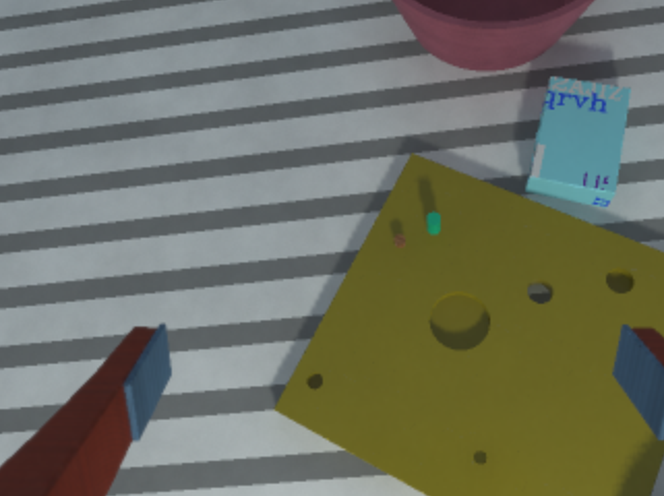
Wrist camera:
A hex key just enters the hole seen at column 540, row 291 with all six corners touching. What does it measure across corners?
15 millimeters
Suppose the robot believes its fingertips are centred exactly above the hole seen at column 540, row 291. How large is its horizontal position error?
101 millimeters
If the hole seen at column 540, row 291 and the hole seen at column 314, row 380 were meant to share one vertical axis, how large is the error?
142 millimeters
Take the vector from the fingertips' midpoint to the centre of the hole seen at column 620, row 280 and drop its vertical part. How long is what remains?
141 millimeters
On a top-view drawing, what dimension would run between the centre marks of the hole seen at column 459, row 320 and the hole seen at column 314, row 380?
92 millimeters
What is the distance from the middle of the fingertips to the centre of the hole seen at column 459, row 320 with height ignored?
59 millimeters
